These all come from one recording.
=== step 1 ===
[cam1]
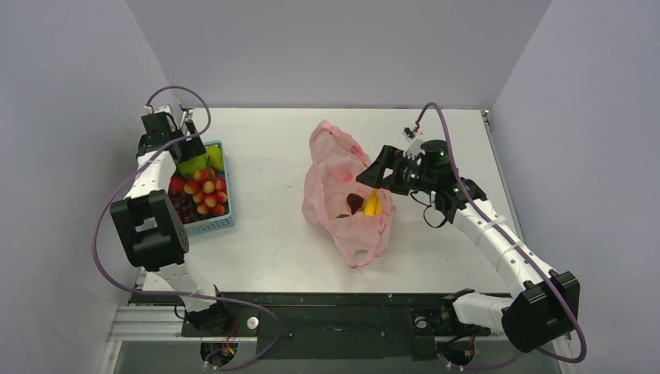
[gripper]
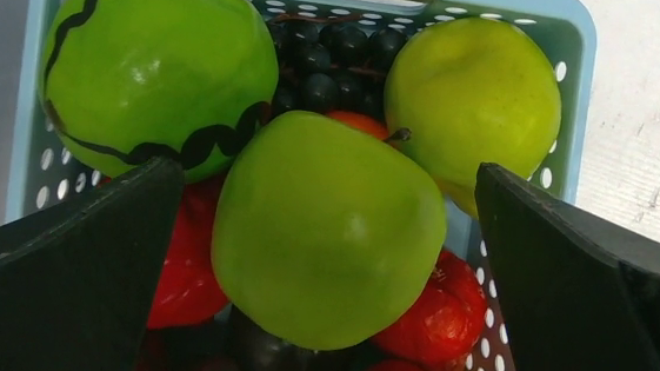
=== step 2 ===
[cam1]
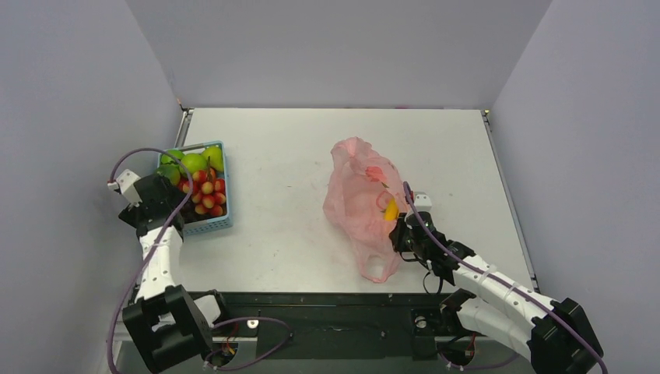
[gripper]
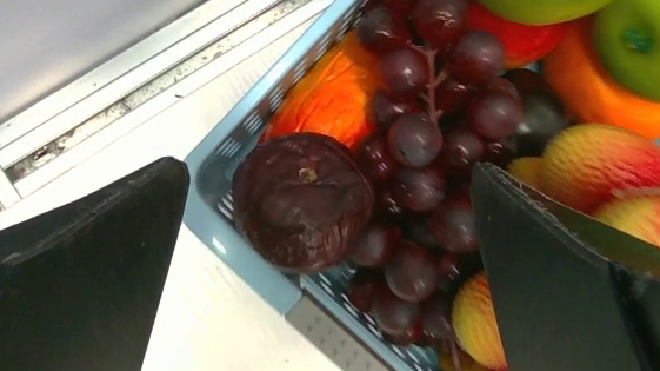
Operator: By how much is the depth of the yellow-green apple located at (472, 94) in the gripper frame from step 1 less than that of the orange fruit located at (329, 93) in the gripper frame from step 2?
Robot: 1.5 inches
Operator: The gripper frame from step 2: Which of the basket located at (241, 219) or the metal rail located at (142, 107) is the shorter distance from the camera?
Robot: The basket
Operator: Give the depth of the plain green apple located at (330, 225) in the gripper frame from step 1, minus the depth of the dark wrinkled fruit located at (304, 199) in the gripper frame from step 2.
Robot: -1.1 inches
